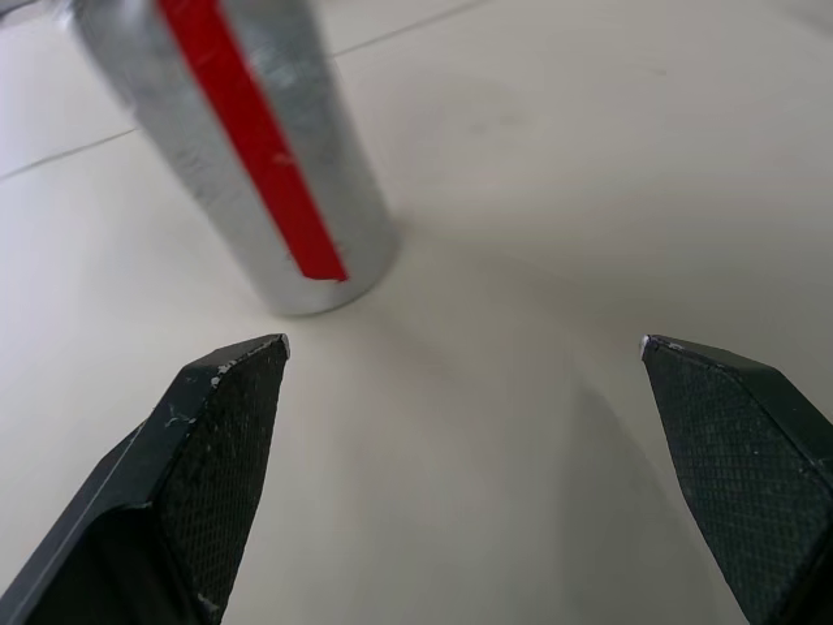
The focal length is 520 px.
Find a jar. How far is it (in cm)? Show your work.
Location: (246, 142)
Endpoints: (177, 174), (328, 65)
Span in pixels = sqrt((328 - 177)**2 + (174 - 65)**2) = 186 px
Actual span ~ 4.2 cm
Distance = focal length * actual span / span in pixels = 520 * 4.2 / 186 = 11.7 cm
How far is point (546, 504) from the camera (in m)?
0.097
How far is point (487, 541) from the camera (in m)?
0.095
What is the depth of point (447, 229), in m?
0.154
